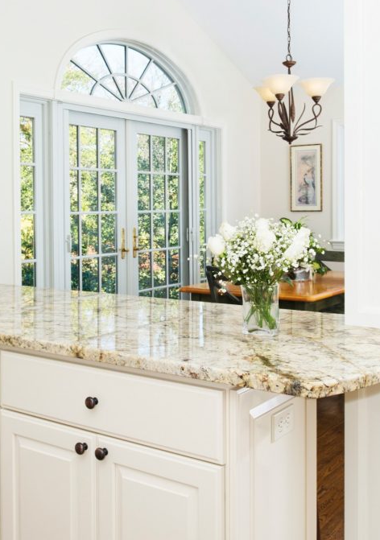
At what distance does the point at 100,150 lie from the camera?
4.94 metres

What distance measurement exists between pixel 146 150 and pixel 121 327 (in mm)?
3598

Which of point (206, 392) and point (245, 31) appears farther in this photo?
point (245, 31)

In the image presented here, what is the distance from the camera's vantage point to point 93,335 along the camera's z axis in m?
1.89

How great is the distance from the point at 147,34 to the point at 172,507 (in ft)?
14.2

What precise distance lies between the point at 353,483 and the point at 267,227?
848mm

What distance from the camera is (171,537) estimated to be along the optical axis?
1663 millimetres

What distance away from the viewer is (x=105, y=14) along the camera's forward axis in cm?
477

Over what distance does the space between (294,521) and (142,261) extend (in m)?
3.71

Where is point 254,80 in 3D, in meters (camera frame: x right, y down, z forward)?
(0.63, -1.86, 6.28)

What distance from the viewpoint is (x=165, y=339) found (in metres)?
1.85

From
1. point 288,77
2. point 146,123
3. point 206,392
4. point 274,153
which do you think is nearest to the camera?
point 206,392

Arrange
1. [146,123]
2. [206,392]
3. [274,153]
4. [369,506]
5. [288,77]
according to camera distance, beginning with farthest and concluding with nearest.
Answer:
[274,153], [146,123], [288,77], [369,506], [206,392]

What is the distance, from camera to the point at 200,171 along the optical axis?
6015mm

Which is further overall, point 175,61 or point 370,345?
point 175,61

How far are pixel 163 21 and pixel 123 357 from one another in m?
4.32

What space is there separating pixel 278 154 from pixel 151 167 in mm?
1649

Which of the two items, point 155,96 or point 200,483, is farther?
point 155,96

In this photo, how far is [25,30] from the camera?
4.14 meters

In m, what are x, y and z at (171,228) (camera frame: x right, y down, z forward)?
(-0.16, -0.37, 5.74)

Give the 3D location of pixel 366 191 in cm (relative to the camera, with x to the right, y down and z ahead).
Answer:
(53, -24, 195)

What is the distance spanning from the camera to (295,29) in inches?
215

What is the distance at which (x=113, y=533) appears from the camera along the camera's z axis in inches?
69.8
